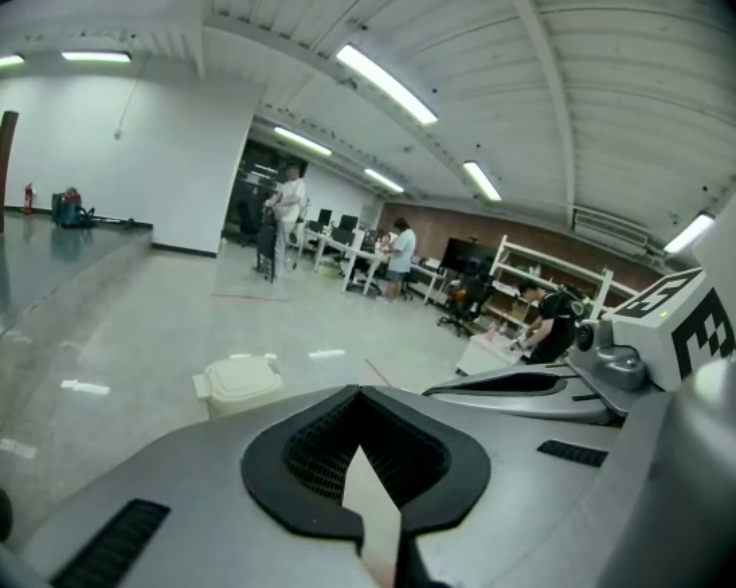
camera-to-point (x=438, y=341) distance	2.7 m
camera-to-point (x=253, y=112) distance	2.2 m
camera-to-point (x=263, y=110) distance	2.6 m
